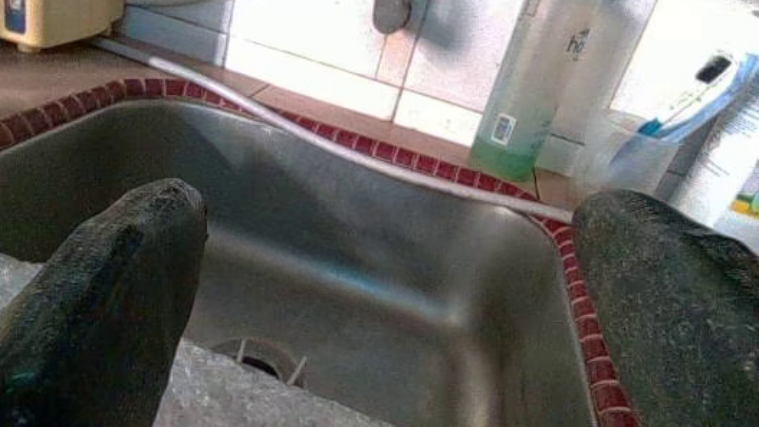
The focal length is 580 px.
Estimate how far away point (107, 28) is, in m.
0.590
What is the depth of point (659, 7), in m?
0.511
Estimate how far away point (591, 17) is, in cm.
47.9
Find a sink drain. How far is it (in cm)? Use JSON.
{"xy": [265, 355], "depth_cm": 48.1}
